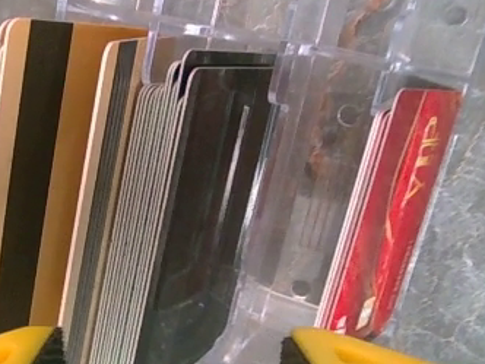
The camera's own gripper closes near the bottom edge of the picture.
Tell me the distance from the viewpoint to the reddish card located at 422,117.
6.6 inches.

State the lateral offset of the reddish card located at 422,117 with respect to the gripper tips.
2.9 inches right.

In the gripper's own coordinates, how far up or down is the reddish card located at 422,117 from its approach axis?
0.2 inches up.

